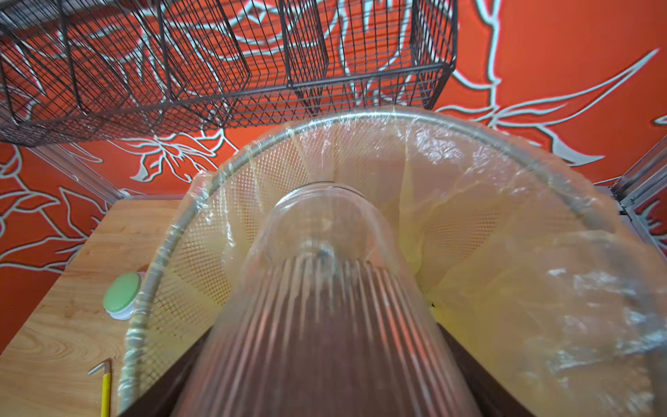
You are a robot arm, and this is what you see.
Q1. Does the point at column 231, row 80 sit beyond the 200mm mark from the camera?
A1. Yep.

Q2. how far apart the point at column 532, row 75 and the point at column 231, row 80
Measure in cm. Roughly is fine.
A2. Somewhere around 43cm.

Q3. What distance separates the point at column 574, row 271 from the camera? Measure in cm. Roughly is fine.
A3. Somewhere near 10cm.

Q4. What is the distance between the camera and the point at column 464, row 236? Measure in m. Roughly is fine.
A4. About 0.19m from the camera.

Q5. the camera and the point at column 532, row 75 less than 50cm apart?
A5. Yep.

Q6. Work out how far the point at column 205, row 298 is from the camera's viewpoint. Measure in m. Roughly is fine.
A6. Maybe 0.18m.

